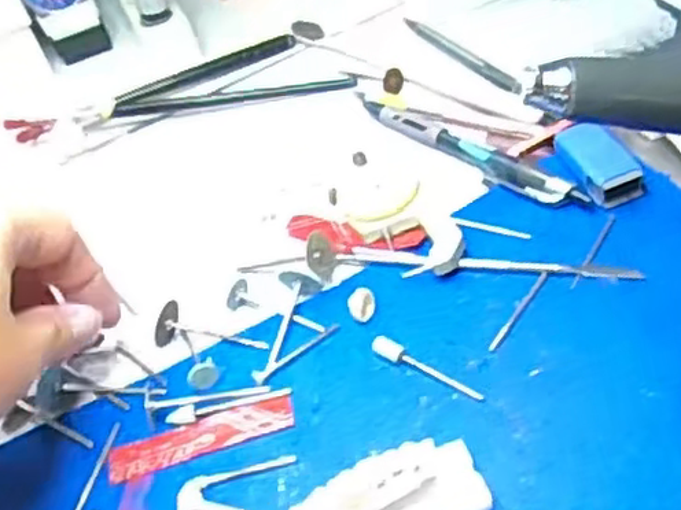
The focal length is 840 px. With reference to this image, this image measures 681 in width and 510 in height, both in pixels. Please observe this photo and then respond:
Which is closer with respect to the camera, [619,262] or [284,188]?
[619,262]

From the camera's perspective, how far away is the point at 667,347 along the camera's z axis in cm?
30.5

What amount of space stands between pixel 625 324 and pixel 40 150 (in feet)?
1.072

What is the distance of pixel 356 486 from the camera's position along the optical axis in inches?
10.46

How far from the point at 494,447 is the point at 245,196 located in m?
0.190

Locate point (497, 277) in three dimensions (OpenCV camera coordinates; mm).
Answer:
(66, 10, 348)

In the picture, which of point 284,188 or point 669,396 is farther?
point 284,188

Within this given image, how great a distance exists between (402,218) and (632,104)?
0.460ft

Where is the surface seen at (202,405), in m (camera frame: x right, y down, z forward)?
(-0.052, 0.058, 0.333)

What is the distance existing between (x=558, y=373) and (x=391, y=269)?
0.289 feet

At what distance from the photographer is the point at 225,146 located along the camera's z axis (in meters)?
0.457

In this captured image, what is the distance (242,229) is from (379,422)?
0.131 meters

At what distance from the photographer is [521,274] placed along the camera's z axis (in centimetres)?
34.6

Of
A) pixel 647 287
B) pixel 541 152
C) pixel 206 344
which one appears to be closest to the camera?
pixel 647 287

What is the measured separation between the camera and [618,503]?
27.1 cm

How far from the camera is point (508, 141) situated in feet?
1.323

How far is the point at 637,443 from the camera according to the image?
0.284 metres

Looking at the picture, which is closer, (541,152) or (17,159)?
(541,152)

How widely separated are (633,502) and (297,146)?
249 millimetres

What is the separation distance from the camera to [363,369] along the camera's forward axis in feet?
1.093

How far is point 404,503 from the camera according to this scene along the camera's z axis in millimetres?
271

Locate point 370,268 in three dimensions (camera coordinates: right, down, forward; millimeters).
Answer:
(13, 6, 365)

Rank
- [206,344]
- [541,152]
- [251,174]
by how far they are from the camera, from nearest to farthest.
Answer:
[206,344] → [541,152] → [251,174]
